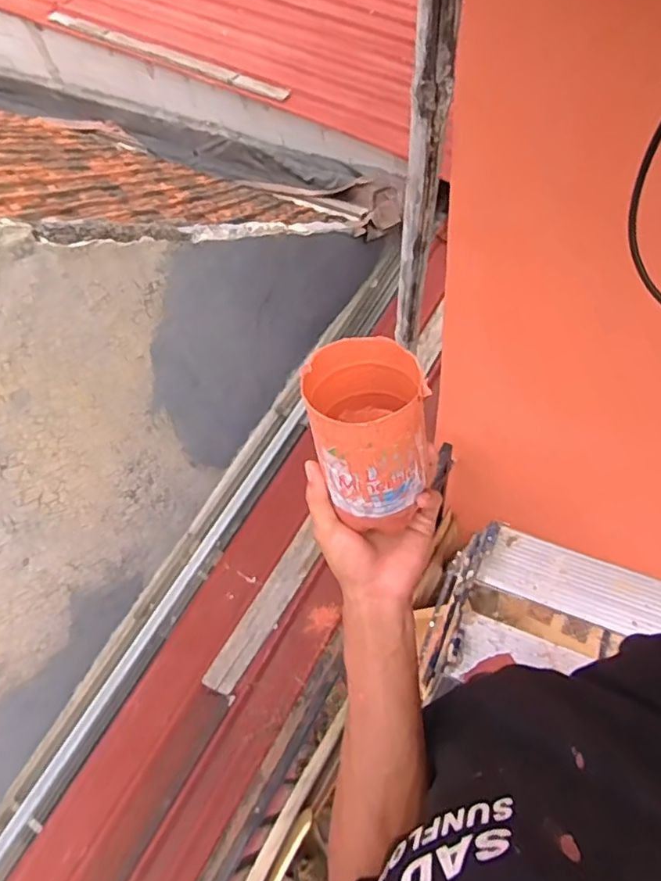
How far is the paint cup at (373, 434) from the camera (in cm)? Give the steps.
Endpoints: (352, 337), (396, 530)
Physical span: about 14.7 cm
Apparent span = sqrt((396 - 352)^2 + (530 - 337)^2) = 198 px
Focal length: about 580 px
Distance = focal length * physical span / apparent span = 580 * 14.7 / 198 = 43.1 cm
